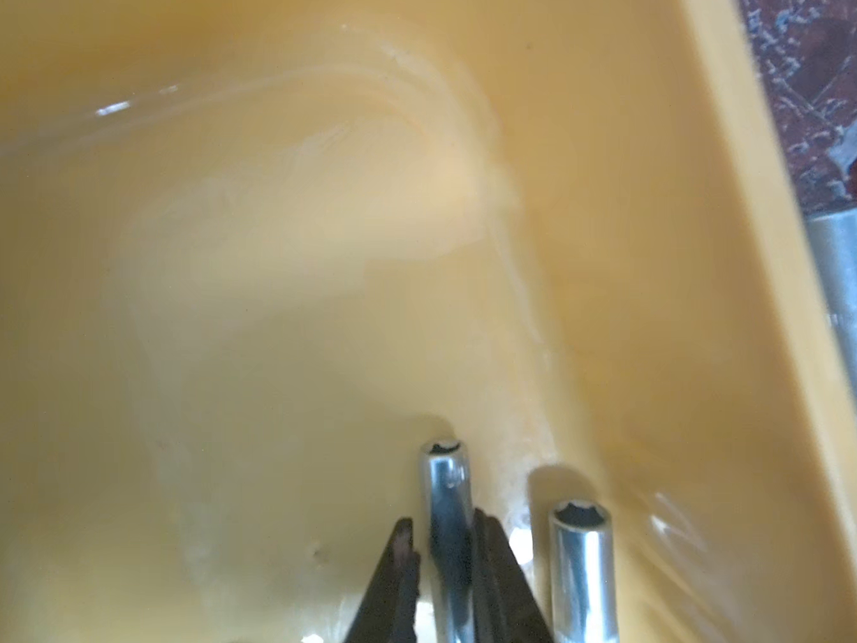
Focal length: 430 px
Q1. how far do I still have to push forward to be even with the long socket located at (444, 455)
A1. 9 millimeters

